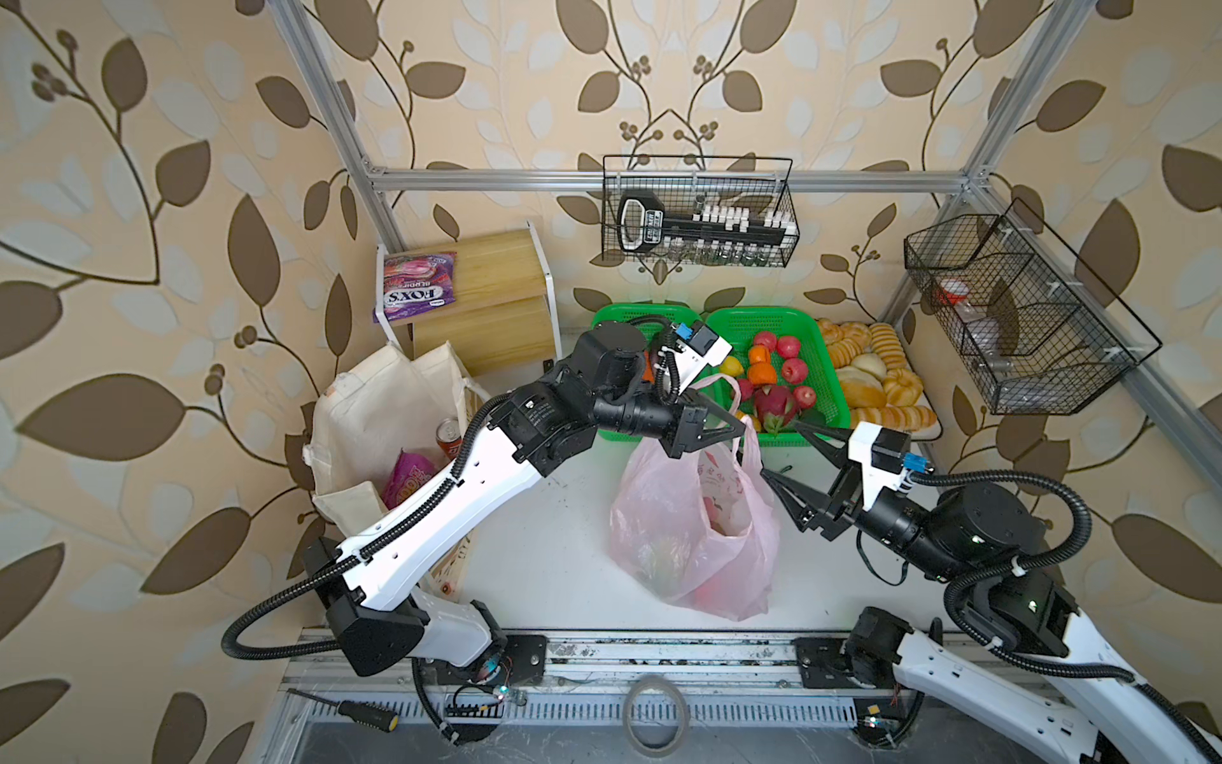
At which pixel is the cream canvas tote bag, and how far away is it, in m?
(386, 409), 0.816 m
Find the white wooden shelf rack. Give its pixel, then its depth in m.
(503, 316), 1.038 m
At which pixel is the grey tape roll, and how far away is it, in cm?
(666, 682), 75.2 cm
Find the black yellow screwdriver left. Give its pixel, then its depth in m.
(362, 714), 0.691 m
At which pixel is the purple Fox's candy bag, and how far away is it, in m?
(414, 282), 0.814 m
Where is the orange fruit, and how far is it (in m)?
(760, 356), 1.114 m
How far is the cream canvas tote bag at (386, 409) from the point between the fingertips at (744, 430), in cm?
61.6
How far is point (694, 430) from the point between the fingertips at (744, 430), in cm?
9.5
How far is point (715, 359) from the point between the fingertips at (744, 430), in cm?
10.4
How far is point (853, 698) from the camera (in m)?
0.72
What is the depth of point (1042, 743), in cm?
51.6
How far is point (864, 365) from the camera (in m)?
1.08
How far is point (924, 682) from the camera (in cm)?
60.0
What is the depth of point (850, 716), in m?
0.71
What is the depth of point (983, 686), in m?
0.57
